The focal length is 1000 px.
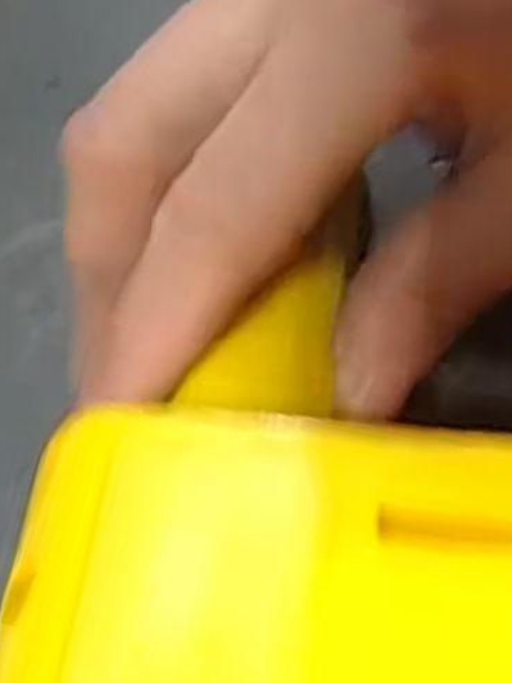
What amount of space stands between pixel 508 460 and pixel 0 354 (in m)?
0.116

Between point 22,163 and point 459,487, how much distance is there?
0.139m

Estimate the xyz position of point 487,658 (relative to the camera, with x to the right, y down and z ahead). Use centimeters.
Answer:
(2.8, 3.8, 12.5)

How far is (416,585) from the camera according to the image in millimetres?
130

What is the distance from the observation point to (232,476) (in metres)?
0.137

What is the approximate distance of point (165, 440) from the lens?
14.0 centimetres

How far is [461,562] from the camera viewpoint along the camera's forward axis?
0.131 m

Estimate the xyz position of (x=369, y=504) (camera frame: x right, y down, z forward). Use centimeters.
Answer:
(1.5, 2.1, 13.5)

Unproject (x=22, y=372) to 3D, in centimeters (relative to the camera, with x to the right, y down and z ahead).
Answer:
(-4.7, 0.6, 21.0)

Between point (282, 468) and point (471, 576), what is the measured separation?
0.091ft

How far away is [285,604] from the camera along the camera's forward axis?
0.128 m

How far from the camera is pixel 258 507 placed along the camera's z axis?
0.135 meters

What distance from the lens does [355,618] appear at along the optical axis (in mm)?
128

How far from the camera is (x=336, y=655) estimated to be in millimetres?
125

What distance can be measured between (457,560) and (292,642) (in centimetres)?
2.3

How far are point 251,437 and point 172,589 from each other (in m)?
0.022

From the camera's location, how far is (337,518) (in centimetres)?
13.4

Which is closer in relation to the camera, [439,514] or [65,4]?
[439,514]

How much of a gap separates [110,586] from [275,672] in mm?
23
